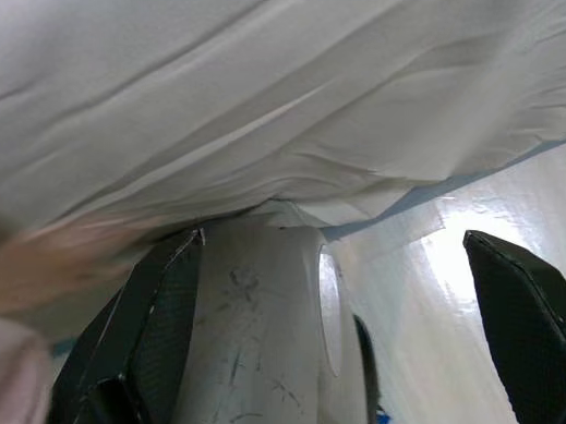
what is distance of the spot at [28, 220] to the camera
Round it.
13 cm
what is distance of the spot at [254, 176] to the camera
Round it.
17 cm
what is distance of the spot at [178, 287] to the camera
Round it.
9 cm
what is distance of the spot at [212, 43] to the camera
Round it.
10 cm
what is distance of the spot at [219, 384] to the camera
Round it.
12 cm
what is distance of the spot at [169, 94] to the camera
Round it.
11 cm
